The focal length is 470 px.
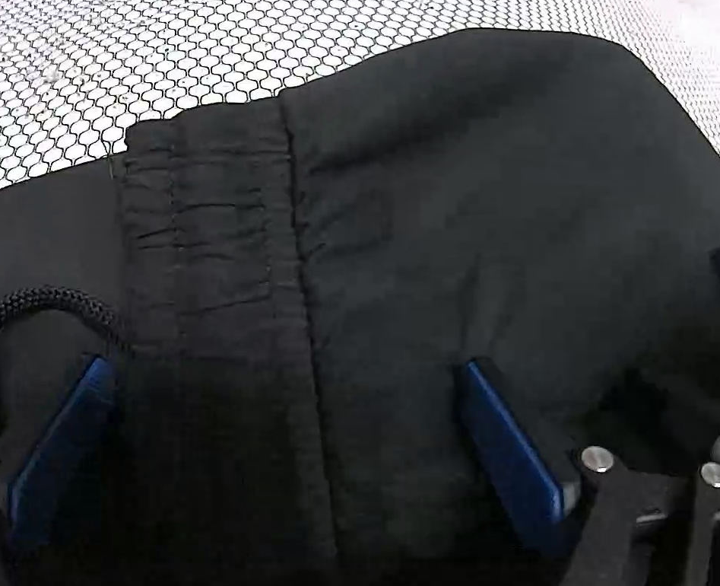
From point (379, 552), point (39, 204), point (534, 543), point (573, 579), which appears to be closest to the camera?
point (573, 579)

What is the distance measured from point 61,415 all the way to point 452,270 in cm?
11.5

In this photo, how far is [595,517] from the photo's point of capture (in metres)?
0.064

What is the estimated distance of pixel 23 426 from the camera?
0.072 meters

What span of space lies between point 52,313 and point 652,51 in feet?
1.603

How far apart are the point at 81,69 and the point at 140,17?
6.0cm

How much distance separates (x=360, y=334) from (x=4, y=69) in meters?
0.243

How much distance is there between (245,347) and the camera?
0.122 meters

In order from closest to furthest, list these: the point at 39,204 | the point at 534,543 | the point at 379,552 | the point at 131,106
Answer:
the point at 534,543 → the point at 379,552 → the point at 39,204 → the point at 131,106

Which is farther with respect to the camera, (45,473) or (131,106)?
(131,106)

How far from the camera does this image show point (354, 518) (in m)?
0.107

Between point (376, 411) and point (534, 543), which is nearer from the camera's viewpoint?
point (534, 543)

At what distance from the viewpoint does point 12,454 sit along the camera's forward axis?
0.064 m

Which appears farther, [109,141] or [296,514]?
[109,141]

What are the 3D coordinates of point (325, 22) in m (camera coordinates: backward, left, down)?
(-0.251, 0.016, -0.162)

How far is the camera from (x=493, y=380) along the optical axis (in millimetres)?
111

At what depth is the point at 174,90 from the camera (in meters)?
0.198

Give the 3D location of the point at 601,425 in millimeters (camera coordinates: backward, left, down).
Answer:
(-134, -79, 44)

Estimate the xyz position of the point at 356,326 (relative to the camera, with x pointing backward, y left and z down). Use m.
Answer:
(-0.132, 0.001, 0.009)

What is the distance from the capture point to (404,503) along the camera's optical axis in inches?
4.36

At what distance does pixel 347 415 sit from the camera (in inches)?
4.73

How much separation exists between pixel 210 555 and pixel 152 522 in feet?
0.053

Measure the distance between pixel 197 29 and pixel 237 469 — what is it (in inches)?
9.28
